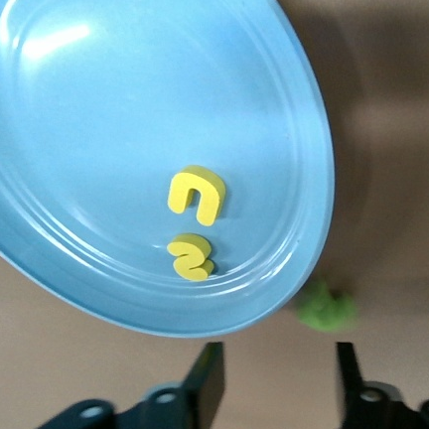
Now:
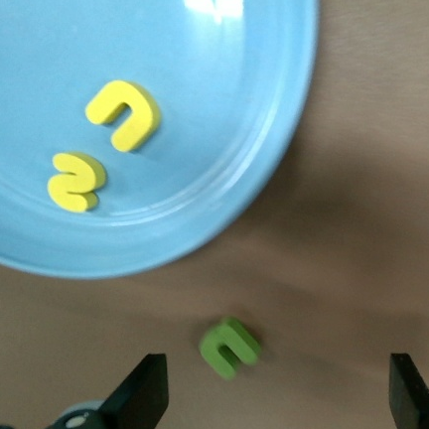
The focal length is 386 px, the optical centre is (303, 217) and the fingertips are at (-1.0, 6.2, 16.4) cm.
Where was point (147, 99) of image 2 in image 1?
[206, 178]
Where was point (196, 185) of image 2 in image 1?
[280, 225]
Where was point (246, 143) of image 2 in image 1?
[303, 175]
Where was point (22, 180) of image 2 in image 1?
[157, 268]
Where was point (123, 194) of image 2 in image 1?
[229, 251]
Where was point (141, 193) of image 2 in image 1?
[242, 246]
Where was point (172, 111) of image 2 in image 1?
[230, 174]
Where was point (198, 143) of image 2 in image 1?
[264, 190]
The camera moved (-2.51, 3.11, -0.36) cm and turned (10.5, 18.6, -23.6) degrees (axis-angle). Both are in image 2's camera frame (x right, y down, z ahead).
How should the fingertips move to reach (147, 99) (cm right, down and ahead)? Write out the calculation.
Same point in image 1: (206, 178)
Lens distortion: small
Corrected for the turn = (206, 178) rotated by (-10.5, -18.6, 23.6) degrees = (74, 179)
Shift in y = 179 - 99 = 80 px
Pixels from centre = 179 - 217 = -38 px
Depth = (focal length × move down - pixels from centre × move ahead) / shift = (386 × 3.11 - (-38) × (-0.36)) / 80 = (1200.46 - 13.68) / 80 = 1186.78 / 80 = 14.8 cm
Right of the camera = (x - centre x) × depth / focal length = (147 - 303) × 14.8 / 386 = -6.0 cm
Down from the camera = (y - centre y) × depth / focal length = (99 - 217) × 14.8 / 386 = -4.5 cm
From the fingertips = (right, down, depth) - fingertips = (-6.0, -4.5, 14.8) - (-1.0, 6.2, 16.4) = (-5.0, -10.7, -1.6) cm
Between the fingers? no
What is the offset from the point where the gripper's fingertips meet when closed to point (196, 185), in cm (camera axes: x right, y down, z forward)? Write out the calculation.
Same point in image 1: (280, 225)
Lens distortion: small
Corrected for the turn = (280, 225) rotated by (-10.5, -18.6, 23.6) degrees = (132, 260)
Shift in y = 260 - 185 = 75 px
Pixels from centre = 260 - 217 = 43 px
Depth = (focal length × move down - pixels from centre × move ahead) / shift = (386 × 3.11 - 43 × (-0.36)) / 75 = (1200.46 - (-15.48)) / 75 = 1215.94 / 75 = 16.2 cm
Right of the camera = (x - centre x) × depth / focal length = (196 - 303) × 16.2 / 386 = -4.5 cm
Down from the camera = (y - centre y) × depth / focal length = (185 - 217) × 16.2 / 386 = -1.3 cm
From the fingertips = (right, down, depth) - fingertips = (-4.5, -1.3, 16.2) - (-1.0, 6.2, 16.4) = (-3.5, -7.5, -0.2) cm
Between the fingers? no
